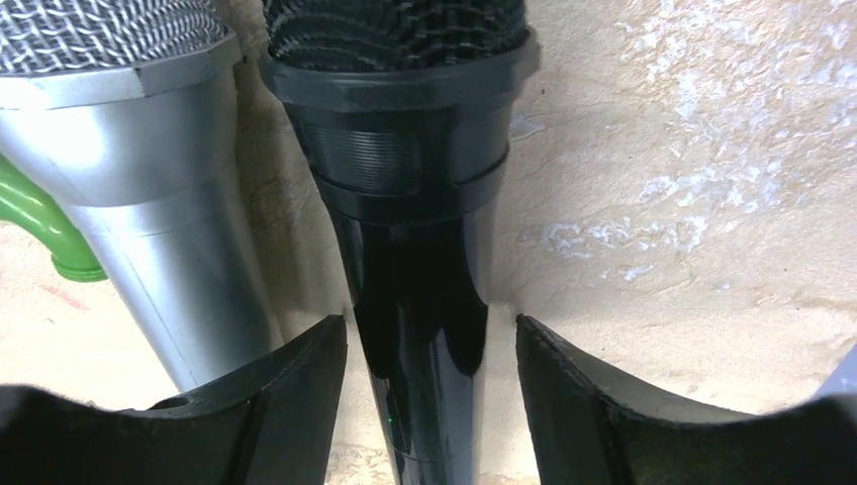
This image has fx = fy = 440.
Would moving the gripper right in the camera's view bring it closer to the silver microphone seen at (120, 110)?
no
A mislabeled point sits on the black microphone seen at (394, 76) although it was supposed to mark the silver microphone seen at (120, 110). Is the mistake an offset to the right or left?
right
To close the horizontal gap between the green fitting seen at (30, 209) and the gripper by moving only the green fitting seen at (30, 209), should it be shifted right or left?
right
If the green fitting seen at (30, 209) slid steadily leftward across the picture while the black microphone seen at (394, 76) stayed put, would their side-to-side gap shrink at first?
no
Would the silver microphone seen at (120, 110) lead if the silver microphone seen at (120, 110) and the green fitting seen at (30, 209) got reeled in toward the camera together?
yes
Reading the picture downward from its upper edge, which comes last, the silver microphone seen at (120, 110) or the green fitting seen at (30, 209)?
the green fitting
